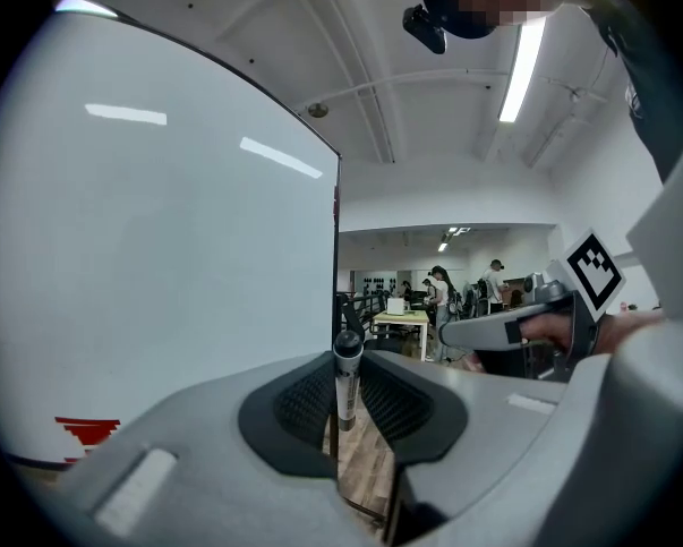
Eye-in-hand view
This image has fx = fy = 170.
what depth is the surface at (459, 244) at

4.1 m

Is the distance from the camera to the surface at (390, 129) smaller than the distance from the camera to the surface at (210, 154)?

nope

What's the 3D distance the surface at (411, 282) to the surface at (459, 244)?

1.8 m

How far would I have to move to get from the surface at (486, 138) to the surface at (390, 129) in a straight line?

1.4 m

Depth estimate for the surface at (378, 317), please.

2.5 m

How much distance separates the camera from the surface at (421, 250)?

4.3 m

